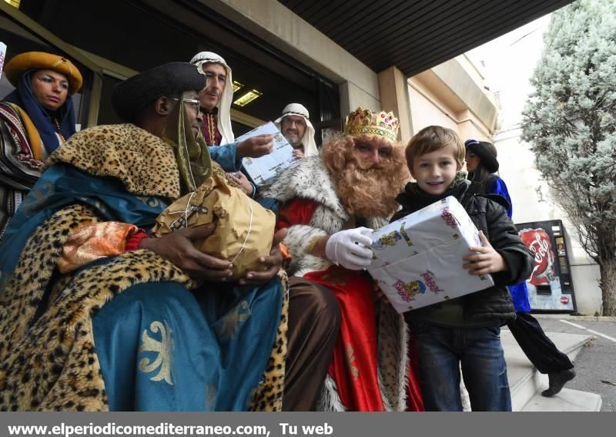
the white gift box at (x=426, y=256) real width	1.3 ft
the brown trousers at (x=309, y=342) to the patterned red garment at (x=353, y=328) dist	0.8 ft
